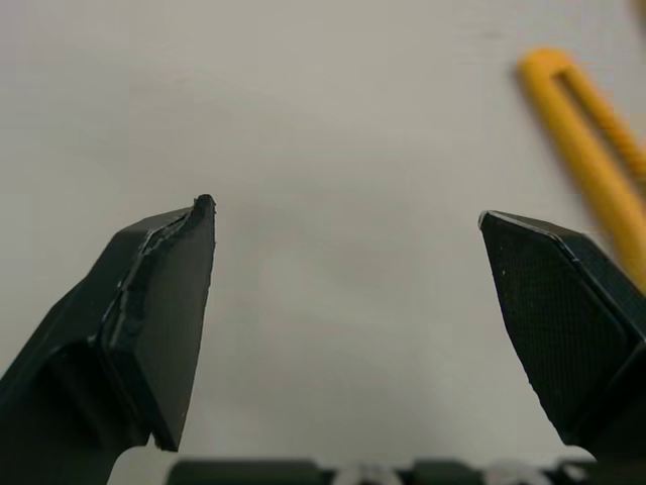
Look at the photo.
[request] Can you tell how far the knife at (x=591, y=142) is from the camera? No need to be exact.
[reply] 17 centimetres
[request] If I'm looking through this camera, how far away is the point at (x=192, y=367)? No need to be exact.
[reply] 8 centimetres
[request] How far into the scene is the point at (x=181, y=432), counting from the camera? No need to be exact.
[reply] 7 centimetres
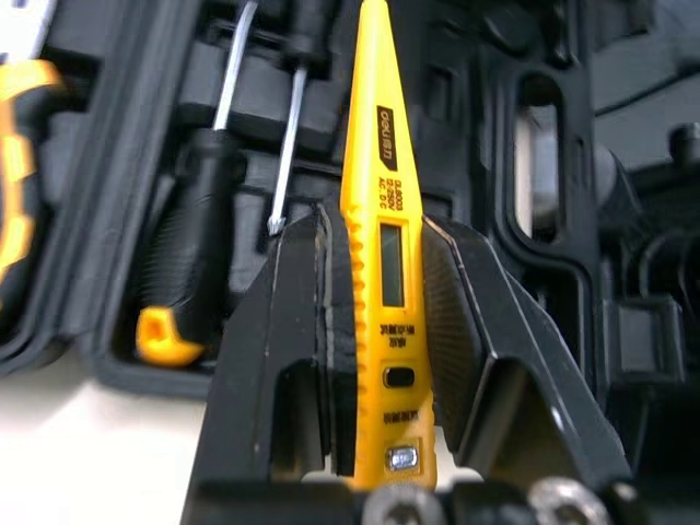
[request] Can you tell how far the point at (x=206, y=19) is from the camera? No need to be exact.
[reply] 19 centimetres
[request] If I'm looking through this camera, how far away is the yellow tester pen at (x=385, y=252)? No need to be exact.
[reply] 8 centimetres
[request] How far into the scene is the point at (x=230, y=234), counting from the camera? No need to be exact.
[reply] 16 centimetres
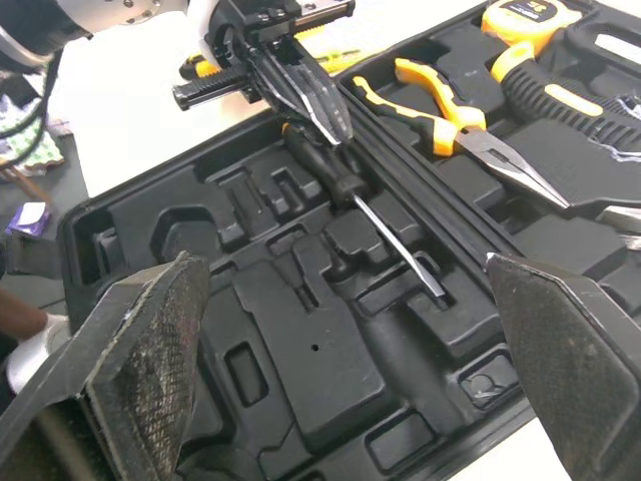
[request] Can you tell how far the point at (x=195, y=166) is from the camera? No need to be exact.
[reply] 26 centimetres
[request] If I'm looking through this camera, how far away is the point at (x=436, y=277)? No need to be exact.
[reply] 19 centimetres
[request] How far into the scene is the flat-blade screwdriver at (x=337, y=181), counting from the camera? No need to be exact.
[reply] 23 centimetres
